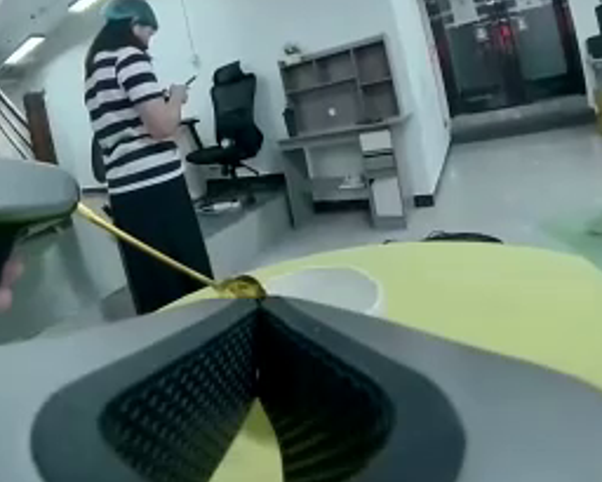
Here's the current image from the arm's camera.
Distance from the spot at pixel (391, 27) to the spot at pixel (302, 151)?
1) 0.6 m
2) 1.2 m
2) 1.2 m

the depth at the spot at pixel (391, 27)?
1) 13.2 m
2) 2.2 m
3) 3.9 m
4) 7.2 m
2) 2.2 m

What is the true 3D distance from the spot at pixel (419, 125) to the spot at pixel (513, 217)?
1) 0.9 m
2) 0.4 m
1) 0.9 m

